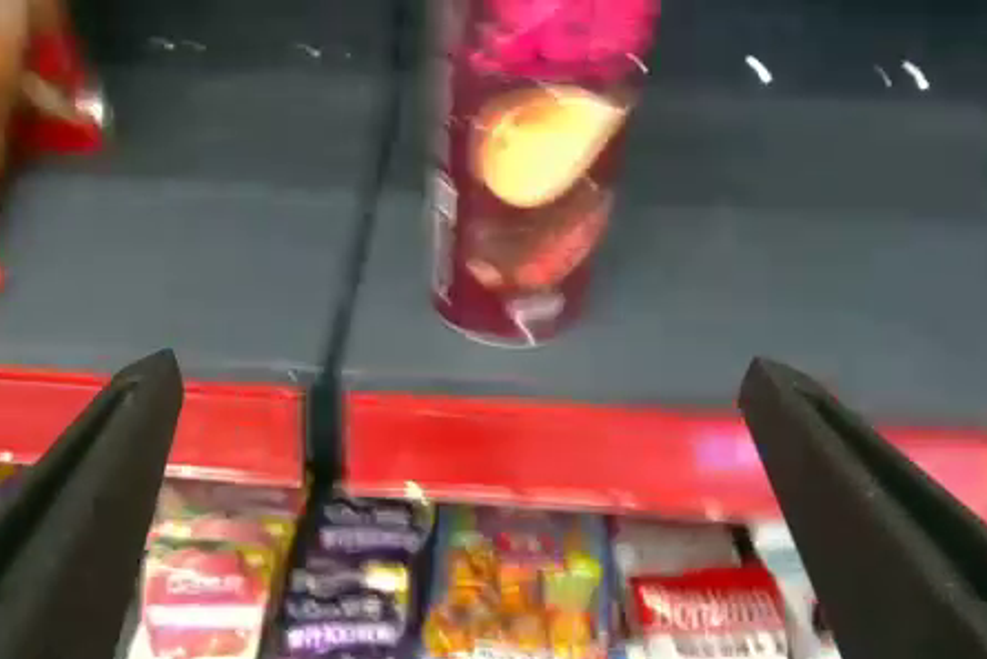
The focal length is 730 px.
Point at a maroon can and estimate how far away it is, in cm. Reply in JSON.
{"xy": [537, 65], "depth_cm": 21.3}
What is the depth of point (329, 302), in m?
0.306
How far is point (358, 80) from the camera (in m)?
0.461
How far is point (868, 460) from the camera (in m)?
0.100
